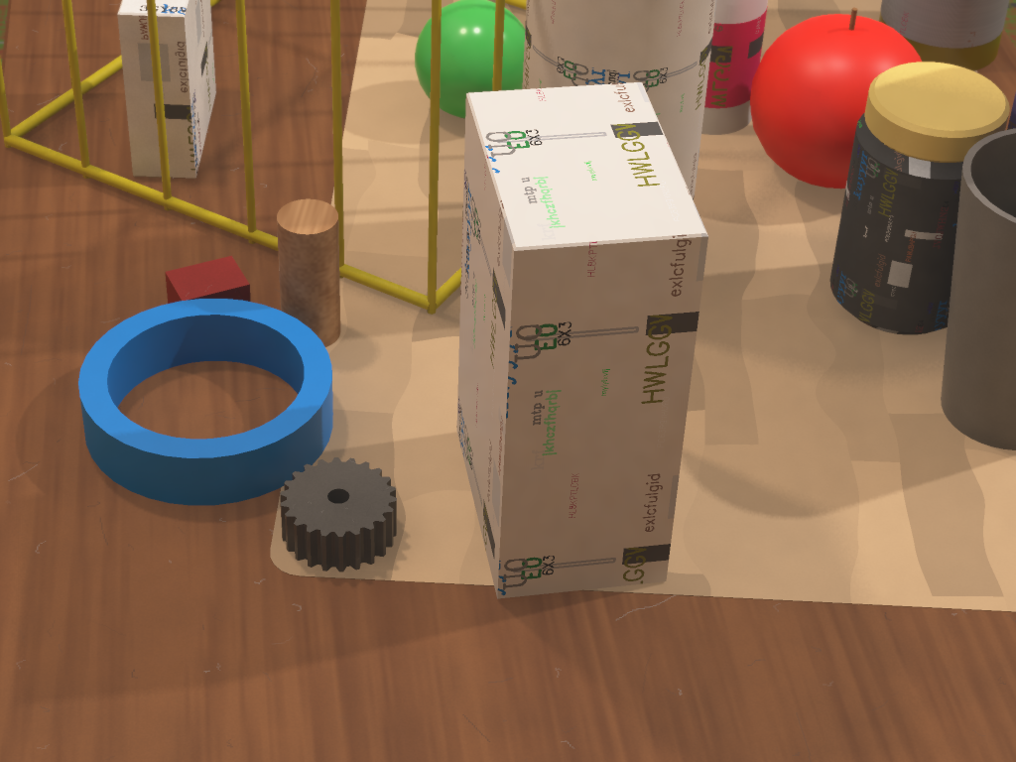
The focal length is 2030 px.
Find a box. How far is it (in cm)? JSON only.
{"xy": [574, 334], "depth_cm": 65.9}
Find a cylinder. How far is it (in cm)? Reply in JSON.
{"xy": [311, 266], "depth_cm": 81.2}
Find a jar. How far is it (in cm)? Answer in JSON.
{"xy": [909, 193], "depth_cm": 81.2}
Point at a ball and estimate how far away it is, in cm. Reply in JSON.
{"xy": [470, 53], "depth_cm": 94.0}
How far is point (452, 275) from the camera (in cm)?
87.4
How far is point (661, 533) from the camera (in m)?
0.725
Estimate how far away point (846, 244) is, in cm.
85.0
